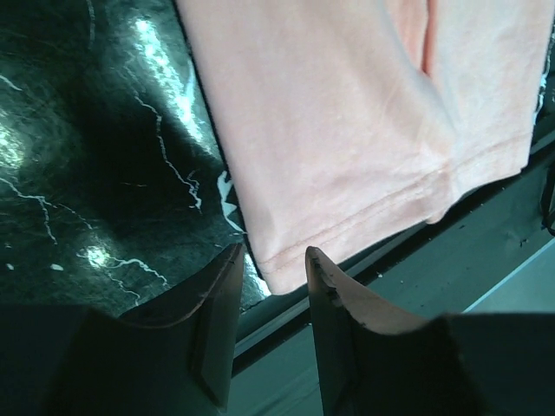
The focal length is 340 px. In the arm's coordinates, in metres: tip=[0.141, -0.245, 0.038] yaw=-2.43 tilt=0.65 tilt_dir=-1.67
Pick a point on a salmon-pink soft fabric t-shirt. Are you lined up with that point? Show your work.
Salmon-pink soft fabric t-shirt: at (362, 112)
Going straight down, the gripper lands at: (252, 232)
Offset right in the image ≈ 0.063 m
Offset up in the image ≈ 0.054 m
Image right, in the arm's axes = (cos(yaw), sin(yaw)) = (cos(-2.43), sin(-2.43)) = (-0.757, -0.653)
Image up, in the arm's axes = (-sin(yaw), cos(yaw)) = (0.653, -0.757)
Move = offset right * image right + offset up * image up = 0.063 * (-0.757, -0.653) + 0.054 * (0.653, -0.757) = (-0.012, -0.082) m
New position = tip + move = (0.141, -0.245) + (-0.012, -0.082) = (0.129, -0.327) m
Distance to move = sqrt((-0.012)^2 + (-0.082)^2) = 0.083 m
Lined up (within 0.02 m)? 0.083 >= 0.02, so no
